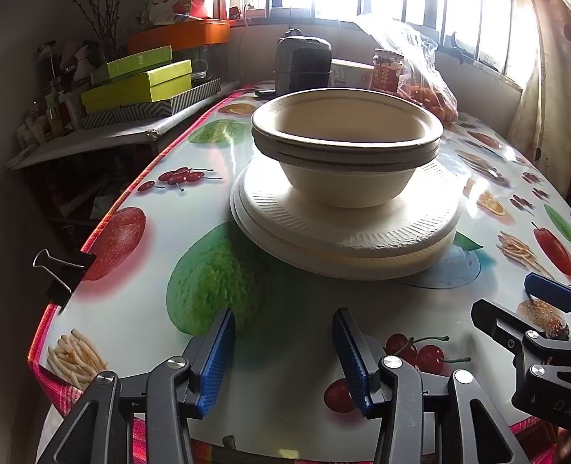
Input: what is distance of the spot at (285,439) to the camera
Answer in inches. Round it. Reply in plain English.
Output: The estimated depth of the spot at (285,439) from the camera is 3 inches.
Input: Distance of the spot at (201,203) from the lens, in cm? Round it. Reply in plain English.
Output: Seen from the camera, the spot at (201,203) lies at a depth of 20 centimetres.
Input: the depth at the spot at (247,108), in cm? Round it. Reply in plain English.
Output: The distance between the lens and the spot at (247,108) is 40 centimetres.
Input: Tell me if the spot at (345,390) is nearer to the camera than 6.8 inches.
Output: Yes.
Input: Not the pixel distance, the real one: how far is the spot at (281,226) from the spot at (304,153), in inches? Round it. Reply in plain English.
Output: The real-world distance between the spot at (281,226) and the spot at (304,153) is approximately 2 inches.
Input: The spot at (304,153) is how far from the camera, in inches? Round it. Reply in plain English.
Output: Along the camera's viewing axis, the spot at (304,153) is 5 inches out.
